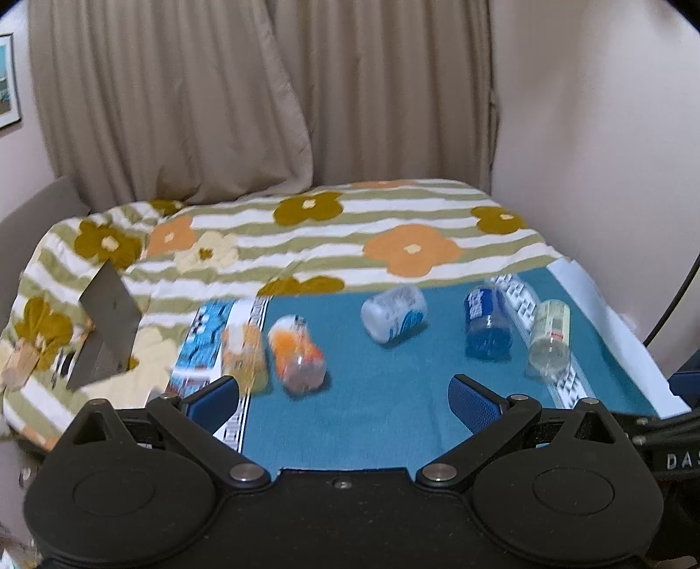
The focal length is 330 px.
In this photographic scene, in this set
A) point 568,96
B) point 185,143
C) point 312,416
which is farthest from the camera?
point 185,143

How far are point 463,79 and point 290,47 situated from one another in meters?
0.801

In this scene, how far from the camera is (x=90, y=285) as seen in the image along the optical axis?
61.4cm

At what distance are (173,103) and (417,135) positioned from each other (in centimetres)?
118.7

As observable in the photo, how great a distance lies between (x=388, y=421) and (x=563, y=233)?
108.1cm

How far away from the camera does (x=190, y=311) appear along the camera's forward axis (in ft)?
2.792

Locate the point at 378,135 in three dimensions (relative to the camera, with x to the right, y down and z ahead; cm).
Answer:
(16.6, -79.8, 140.3)

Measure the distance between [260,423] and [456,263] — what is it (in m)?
0.734

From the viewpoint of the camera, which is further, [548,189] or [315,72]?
[315,72]

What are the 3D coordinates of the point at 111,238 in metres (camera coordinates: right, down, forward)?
(-0.960, -0.269, 1.085)

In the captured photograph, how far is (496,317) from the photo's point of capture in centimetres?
39.1

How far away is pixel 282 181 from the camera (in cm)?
142.5

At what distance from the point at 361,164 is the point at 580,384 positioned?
1405 mm

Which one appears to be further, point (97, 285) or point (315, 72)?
point (315, 72)

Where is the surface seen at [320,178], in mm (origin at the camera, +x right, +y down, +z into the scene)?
(-109, -608, 1502)

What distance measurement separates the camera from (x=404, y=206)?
1.179 metres

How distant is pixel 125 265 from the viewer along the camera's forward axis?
1.064m

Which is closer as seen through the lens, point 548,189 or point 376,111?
point 548,189

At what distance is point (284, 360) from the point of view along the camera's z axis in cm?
37.8

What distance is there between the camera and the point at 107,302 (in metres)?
0.681

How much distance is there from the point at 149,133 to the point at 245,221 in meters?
0.744

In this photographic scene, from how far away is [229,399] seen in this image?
128mm

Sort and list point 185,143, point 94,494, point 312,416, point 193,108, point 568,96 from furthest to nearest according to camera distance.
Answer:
1. point 185,143
2. point 193,108
3. point 568,96
4. point 312,416
5. point 94,494
